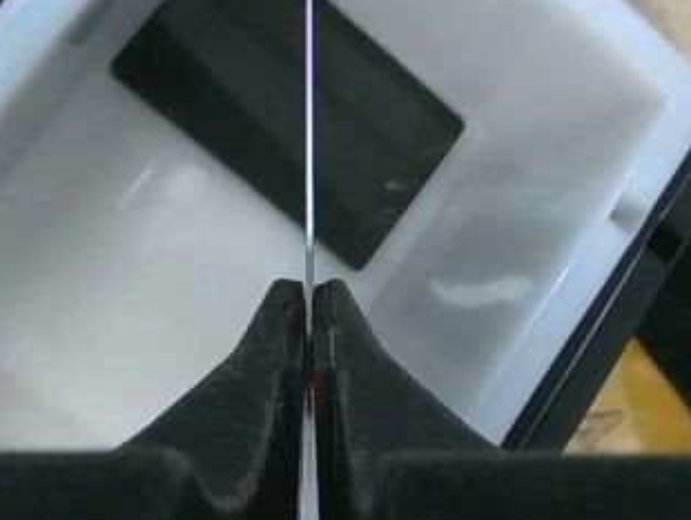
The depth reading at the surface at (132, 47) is 21.7 cm.
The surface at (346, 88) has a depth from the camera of 23.4 cm.
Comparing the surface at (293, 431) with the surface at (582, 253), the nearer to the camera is the surface at (293, 431).
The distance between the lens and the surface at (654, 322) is 26.7 cm.
